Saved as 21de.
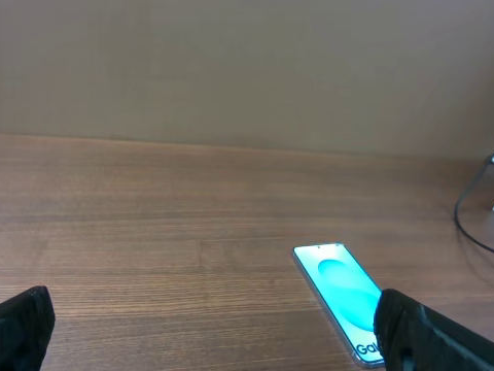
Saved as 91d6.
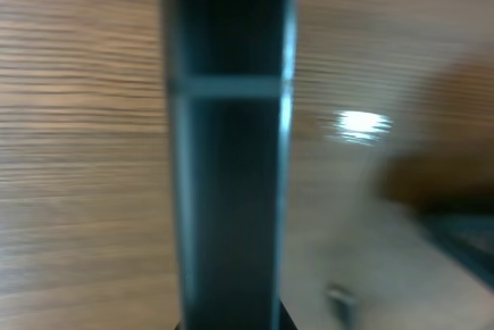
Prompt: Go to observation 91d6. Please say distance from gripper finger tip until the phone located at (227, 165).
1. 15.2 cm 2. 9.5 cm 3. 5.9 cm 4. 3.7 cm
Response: 3

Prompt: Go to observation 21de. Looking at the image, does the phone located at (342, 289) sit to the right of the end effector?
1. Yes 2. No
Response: 1

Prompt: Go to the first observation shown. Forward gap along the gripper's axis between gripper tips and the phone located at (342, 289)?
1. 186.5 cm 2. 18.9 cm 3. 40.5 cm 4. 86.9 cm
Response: 2

